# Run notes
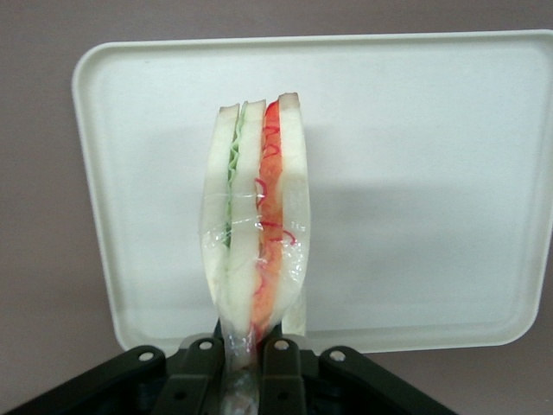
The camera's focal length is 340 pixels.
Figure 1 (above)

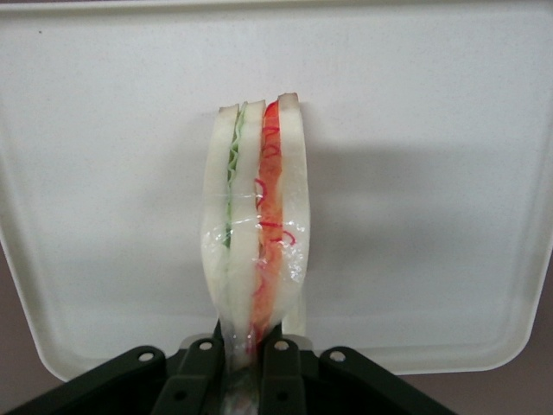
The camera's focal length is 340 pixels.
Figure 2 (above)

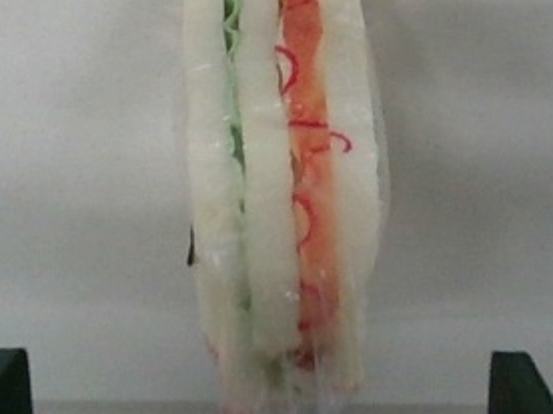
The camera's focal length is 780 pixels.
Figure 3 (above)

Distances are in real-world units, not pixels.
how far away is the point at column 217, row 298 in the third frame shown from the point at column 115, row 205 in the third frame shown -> Somewhere around 102 mm.
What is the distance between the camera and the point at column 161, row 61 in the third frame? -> Roughly 261 mm.
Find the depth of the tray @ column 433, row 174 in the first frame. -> Around 278 mm.
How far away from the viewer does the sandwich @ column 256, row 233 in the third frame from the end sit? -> Close to 147 mm.
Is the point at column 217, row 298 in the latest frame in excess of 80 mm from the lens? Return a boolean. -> true
